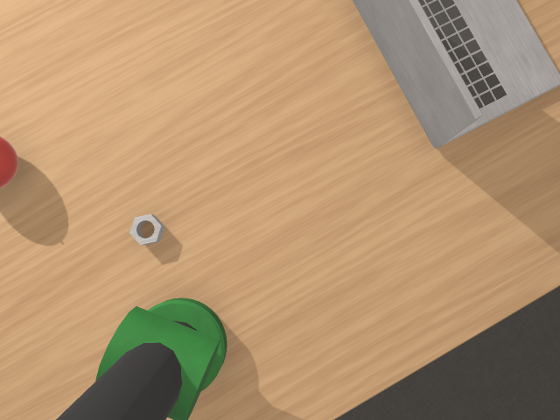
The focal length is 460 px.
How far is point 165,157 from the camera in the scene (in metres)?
0.65

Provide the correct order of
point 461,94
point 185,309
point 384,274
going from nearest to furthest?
point 461,94, point 185,309, point 384,274

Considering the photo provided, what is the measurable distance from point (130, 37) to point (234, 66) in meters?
0.16

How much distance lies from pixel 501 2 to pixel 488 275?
393 mm

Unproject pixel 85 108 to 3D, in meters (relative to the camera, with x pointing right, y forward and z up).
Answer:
(-0.281, 0.659, 0.146)

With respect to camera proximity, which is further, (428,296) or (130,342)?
(428,296)

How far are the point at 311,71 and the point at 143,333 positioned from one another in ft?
1.39

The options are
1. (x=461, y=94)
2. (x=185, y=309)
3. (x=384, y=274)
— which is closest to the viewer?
(x=461, y=94)

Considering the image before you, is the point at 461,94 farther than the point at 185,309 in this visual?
No

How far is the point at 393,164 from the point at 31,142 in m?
0.52

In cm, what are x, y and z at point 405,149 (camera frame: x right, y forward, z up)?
(18.0, 65.3, 8.7)

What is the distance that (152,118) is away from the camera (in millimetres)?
658

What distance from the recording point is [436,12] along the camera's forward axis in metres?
0.66

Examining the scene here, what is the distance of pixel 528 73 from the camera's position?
2.134 feet

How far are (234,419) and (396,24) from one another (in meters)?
0.55

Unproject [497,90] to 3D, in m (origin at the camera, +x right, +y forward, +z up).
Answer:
(0.308, 0.647, 0.169)

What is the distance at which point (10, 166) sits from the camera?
610mm

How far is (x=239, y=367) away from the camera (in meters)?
0.63

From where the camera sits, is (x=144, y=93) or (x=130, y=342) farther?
(x=144, y=93)

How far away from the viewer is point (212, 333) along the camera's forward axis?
23.48 inches

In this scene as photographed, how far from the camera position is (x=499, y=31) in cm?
65.6

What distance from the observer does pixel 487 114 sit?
25.40 inches

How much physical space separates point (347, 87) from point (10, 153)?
47.3 centimetres
